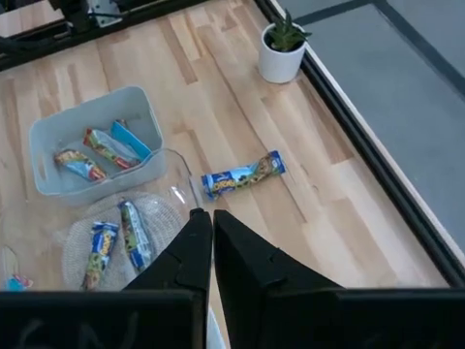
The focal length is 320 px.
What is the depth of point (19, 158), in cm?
56.9
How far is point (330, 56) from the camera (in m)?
1.640
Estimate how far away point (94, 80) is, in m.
0.629
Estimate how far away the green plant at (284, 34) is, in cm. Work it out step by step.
True span: about 5.1 cm
Opposite edges: (275, 25), (297, 47)
Span in the image = sqrt((297 - 275)^2 + (47 - 25)^2) = 31 px
Distance from the camera = focal length * true span / span in the image = 320 * 5.1 / 31 = 52.6 cm
